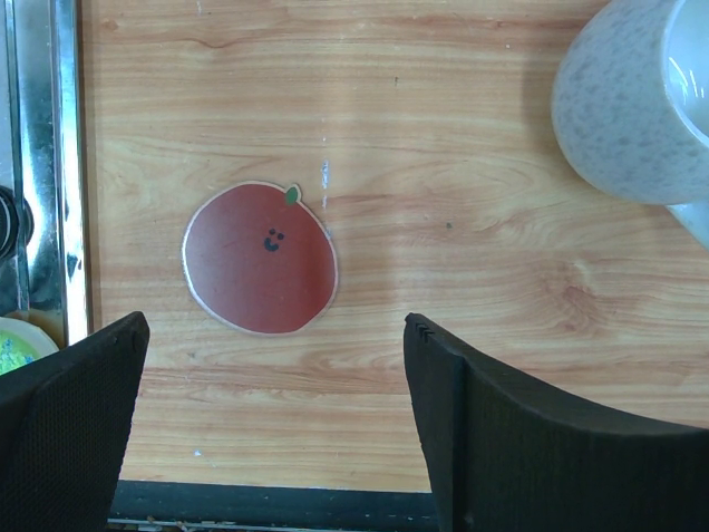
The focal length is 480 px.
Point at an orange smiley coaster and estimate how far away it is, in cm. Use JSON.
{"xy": [259, 253], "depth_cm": 26.5}
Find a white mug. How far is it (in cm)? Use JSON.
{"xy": [662, 92], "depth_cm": 16.4}
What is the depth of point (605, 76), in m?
0.184
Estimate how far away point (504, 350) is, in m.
0.261
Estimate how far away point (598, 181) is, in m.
0.216
